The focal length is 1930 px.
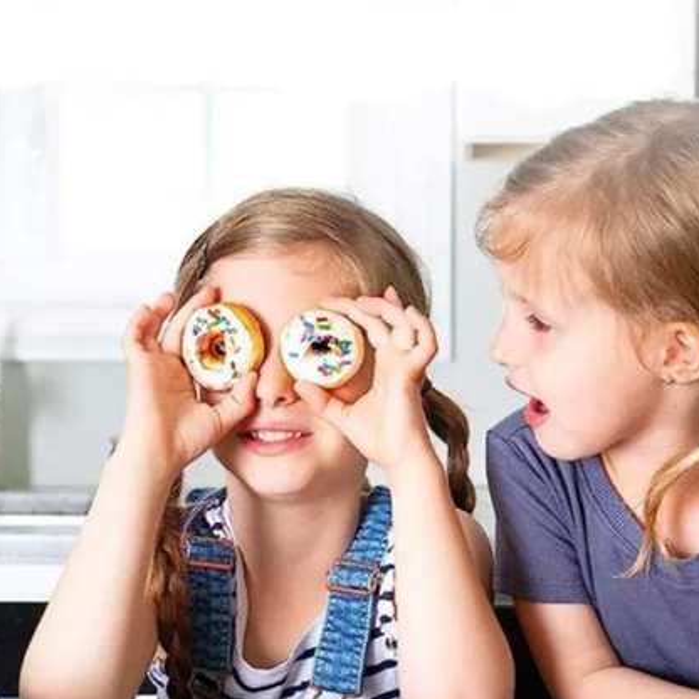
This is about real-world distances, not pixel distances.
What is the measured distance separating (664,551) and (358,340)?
374 millimetres

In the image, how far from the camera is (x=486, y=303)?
12.5 ft

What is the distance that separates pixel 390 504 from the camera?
6.19ft

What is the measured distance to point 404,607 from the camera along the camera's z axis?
165 cm

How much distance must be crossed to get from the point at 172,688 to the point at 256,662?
0.09 m

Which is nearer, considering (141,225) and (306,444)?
(306,444)

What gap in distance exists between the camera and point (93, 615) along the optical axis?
5.47ft

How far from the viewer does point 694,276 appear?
5.80 feet

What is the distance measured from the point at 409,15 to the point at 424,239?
1.38ft

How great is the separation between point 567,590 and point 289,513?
0.28 m

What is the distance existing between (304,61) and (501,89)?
411 mm

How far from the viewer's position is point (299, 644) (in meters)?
1.88

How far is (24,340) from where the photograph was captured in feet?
12.4

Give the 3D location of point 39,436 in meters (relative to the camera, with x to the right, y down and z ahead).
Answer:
(-0.63, 0.18, 3.91)

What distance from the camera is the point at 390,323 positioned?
1.72 meters

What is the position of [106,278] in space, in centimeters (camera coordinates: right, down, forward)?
(-48, -14, 382)

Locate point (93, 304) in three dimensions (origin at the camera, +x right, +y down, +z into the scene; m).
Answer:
(-0.51, -0.09, 3.78)

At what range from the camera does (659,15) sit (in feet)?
11.3

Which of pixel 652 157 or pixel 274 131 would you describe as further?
pixel 274 131

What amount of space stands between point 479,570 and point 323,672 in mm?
177
